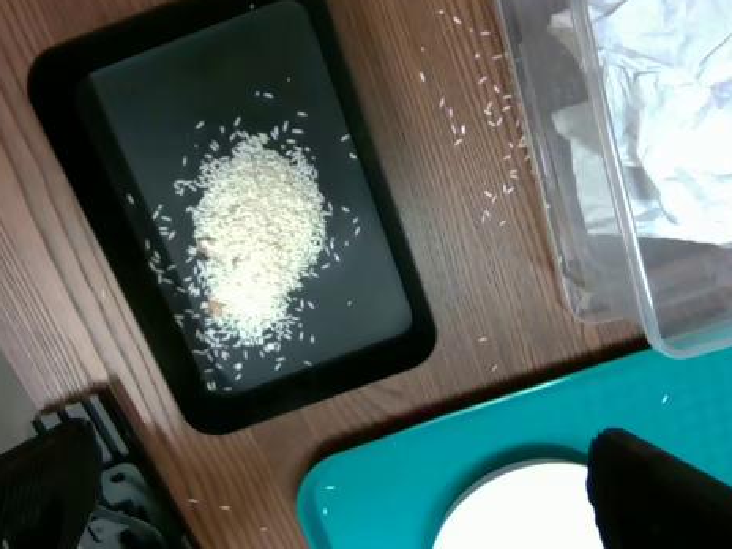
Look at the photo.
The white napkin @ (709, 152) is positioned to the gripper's right.
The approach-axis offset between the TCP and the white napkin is 10.1 in.
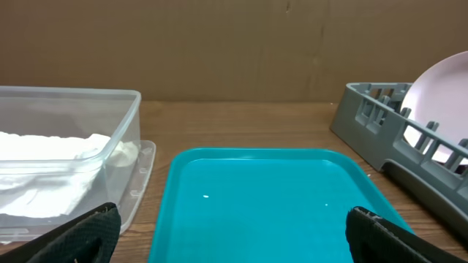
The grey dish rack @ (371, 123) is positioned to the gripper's right.
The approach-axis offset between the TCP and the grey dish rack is 12.8 in.
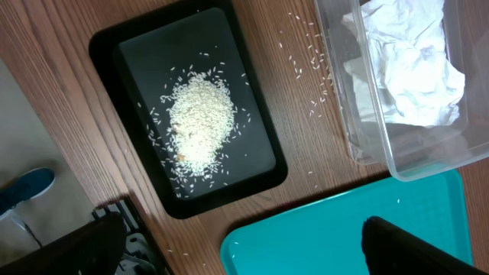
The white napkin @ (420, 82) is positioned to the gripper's right.
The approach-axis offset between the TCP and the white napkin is 10.1 in.
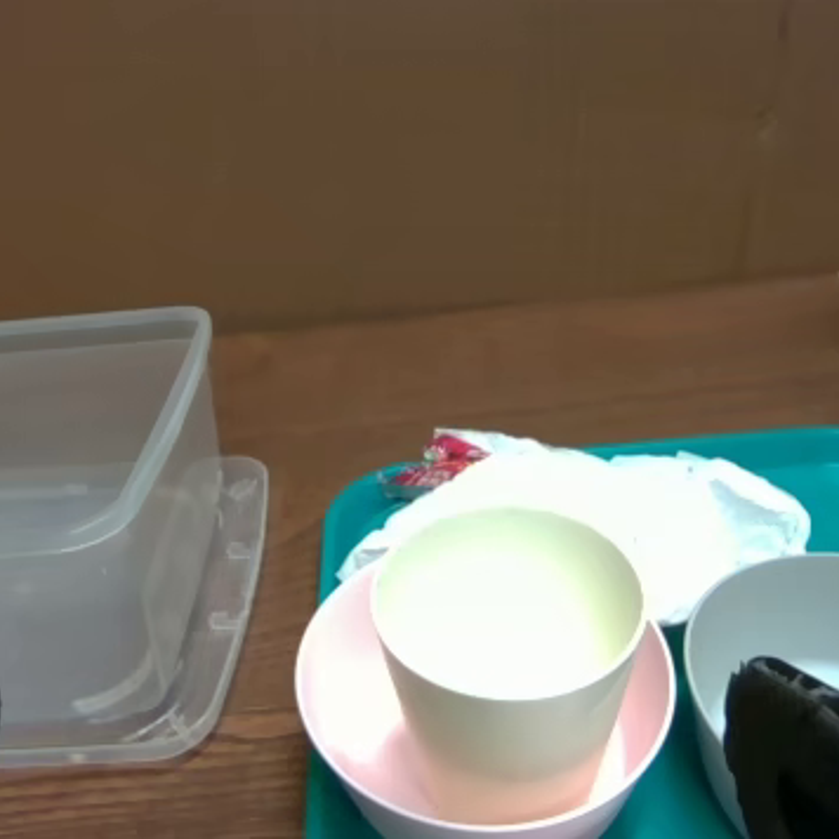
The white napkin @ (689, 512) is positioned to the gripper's right.
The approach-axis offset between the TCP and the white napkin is 8.6 in.
